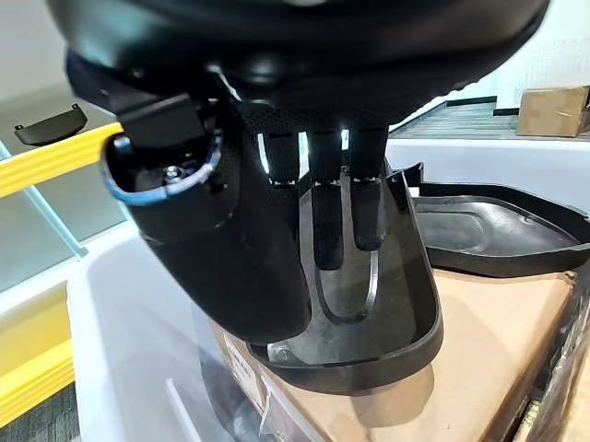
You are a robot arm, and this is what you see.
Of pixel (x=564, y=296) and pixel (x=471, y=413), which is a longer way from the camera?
pixel (x=564, y=296)
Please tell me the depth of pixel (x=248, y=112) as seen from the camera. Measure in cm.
7.0
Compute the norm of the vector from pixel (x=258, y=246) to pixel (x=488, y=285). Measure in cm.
26.1
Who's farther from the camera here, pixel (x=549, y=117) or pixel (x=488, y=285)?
pixel (x=549, y=117)
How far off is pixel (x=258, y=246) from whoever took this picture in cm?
6.4
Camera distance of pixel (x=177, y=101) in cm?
5.0
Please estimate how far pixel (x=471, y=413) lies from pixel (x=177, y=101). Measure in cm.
22.4
